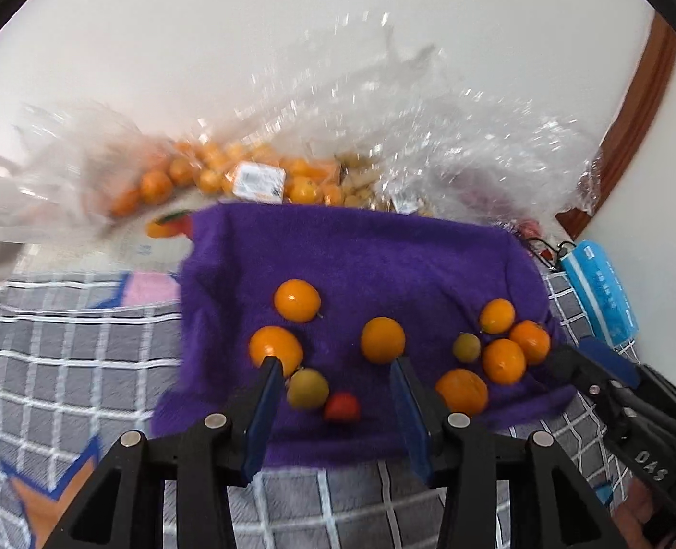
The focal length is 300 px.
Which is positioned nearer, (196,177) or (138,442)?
(138,442)

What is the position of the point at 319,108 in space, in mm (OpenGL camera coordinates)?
(-19, 176, -277)

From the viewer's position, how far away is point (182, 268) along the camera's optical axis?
7.29 inches

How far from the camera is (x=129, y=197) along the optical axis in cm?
25.3

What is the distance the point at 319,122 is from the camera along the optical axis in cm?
28.5

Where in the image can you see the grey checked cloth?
[54, 340]

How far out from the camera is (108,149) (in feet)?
0.576

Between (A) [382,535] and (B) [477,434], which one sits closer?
(B) [477,434]

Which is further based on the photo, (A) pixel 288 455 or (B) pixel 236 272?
(B) pixel 236 272

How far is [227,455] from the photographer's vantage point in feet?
0.207

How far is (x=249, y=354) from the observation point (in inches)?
7.82

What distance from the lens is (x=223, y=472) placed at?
5.9 centimetres

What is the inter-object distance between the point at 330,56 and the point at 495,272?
0.297 metres

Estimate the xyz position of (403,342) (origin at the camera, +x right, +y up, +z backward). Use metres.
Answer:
(0.048, -0.049, -0.207)

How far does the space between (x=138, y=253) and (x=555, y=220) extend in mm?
701

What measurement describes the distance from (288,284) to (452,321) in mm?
153

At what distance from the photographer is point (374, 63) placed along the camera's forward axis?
0.830ft

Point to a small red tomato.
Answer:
(341, 406)

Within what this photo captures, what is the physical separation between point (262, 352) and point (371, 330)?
0.077m

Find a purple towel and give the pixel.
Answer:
(365, 253)

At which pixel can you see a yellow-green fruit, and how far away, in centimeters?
[307, 387], 17.4 centimeters
